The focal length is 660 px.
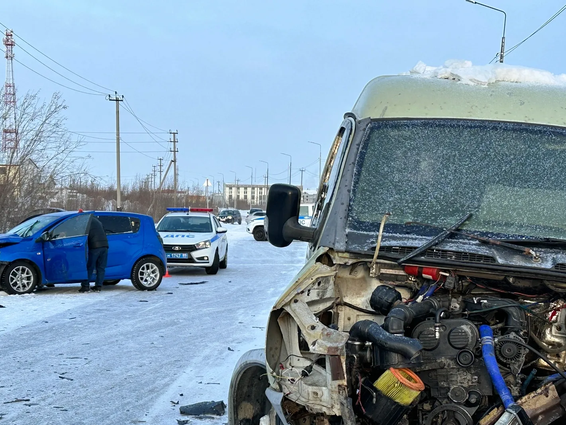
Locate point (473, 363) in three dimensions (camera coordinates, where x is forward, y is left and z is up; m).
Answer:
(3.18, -0.90, -0.71)

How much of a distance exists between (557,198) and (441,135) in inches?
29.5

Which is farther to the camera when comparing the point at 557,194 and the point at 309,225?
the point at 309,225

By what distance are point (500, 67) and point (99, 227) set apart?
10.0 meters

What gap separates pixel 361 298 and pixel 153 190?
198 feet

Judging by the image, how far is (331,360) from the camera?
3.09m

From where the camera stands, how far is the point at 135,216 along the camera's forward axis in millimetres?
14627

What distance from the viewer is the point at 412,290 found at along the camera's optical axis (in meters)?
3.57

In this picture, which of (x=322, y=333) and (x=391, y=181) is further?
(x=391, y=181)

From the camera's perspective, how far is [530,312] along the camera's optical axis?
138 inches

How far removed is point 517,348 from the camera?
3.22 meters

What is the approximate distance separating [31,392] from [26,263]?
729 centimetres

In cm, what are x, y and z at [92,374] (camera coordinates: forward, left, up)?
(668, 195, -165)

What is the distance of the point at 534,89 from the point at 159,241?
11.3 m

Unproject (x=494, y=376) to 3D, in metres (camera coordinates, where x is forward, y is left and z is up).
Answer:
(3.06, -0.96, -0.74)

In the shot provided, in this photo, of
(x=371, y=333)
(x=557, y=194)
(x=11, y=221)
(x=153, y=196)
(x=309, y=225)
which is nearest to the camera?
(x=371, y=333)

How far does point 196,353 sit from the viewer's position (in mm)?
7756

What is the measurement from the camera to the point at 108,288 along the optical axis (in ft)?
48.1

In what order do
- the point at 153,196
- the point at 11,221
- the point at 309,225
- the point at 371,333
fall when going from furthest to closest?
the point at 153,196, the point at 11,221, the point at 309,225, the point at 371,333

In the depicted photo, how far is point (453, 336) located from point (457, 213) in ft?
2.49

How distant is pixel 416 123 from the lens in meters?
4.16

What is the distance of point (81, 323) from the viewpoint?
968cm

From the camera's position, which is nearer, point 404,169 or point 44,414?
point 404,169
